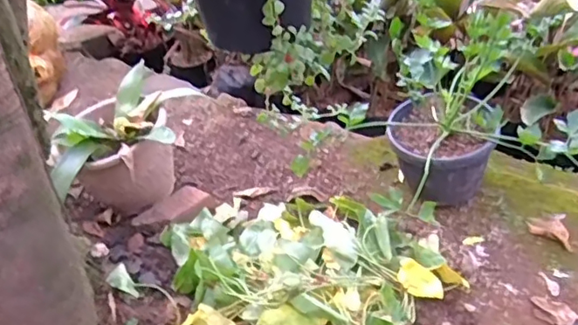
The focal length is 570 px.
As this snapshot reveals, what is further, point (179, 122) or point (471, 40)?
point (179, 122)

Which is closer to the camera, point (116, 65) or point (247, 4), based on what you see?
point (247, 4)

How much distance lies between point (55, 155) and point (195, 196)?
0.891ft

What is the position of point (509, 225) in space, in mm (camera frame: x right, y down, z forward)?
(376, 108, 978)

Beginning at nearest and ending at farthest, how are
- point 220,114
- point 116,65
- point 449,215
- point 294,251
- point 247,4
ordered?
point 247,4, point 294,251, point 449,215, point 220,114, point 116,65

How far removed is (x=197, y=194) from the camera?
111.4cm

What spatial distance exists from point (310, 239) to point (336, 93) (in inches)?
24.33

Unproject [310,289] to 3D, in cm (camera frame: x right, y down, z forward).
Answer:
(3.3, 19.5, 88.2)

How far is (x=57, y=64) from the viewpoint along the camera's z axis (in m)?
1.59

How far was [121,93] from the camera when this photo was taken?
117.1cm

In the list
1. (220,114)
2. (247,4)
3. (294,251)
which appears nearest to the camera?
(247,4)

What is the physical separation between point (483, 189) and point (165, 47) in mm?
1189

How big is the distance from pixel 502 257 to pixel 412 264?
15.7 cm

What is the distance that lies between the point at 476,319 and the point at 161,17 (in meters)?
1.35

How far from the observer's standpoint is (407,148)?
3.287 feet

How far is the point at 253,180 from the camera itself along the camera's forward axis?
1.20 metres

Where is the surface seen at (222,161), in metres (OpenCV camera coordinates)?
(-0.147, -0.003, 1.263)

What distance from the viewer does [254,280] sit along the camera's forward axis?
925mm

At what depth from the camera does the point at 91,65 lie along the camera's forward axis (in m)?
1.69

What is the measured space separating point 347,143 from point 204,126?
0.35 m

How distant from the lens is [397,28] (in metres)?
0.79

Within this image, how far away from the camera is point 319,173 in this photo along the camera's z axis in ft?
3.86

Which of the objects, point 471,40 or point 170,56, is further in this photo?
point 170,56
